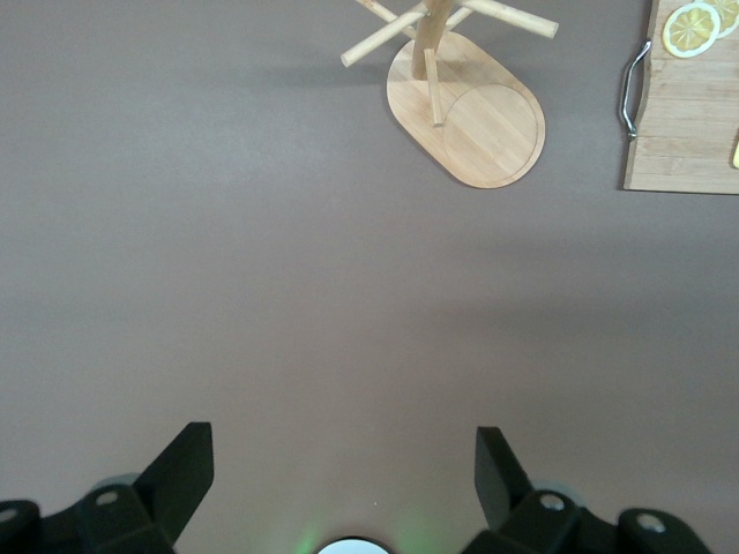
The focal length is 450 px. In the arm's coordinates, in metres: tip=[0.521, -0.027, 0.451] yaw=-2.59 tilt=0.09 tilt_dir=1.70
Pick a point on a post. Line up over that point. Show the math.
Post: pixel (432, 25)
Spot straight below the gripper: (378, 269)
Offset right in the image ≈ 0.055 m
Offset up in the image ≈ 0.234 m
Image right, in the arm's axes = (cos(yaw), sin(yaw)) = (cos(-2.59), sin(-2.59)) = (-0.852, -0.524)
Image up, in the arm's axes = (-sin(yaw), cos(yaw)) = (0.524, -0.852)
Move = offset right × image right + offset up × image up = 0.055 × (-0.852, -0.524) + 0.234 × (0.524, -0.852) = (0.076, -0.228) m
Goal = tip + move = (0.521, -0.027) + (0.076, -0.228) = (0.597, -0.255) m
Distance to move = √(0.076² + (-0.228)²) = 0.240 m
Already lined up (within 0.02 m)? 0.240 ≥ 0.02, so no
